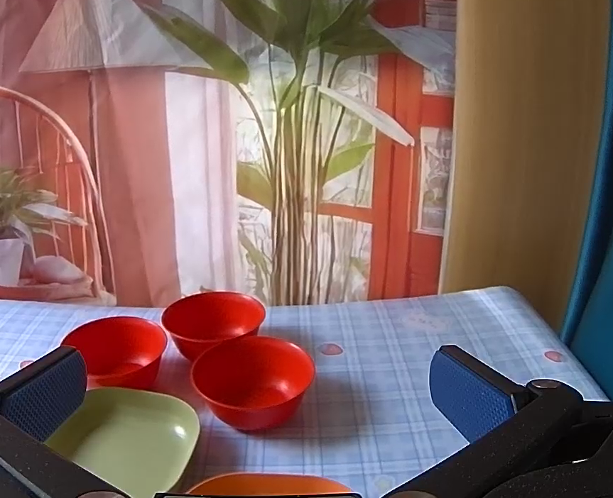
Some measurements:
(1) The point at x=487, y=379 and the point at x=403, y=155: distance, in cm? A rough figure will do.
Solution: ~64 cm
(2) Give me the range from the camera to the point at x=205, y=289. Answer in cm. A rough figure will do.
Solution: ~82 cm
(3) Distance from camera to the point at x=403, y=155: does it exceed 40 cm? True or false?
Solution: true
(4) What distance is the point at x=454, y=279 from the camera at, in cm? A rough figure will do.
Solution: ~79 cm
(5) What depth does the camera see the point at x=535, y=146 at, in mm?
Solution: ~762 mm
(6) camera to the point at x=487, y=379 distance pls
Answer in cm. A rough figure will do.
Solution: ~11 cm
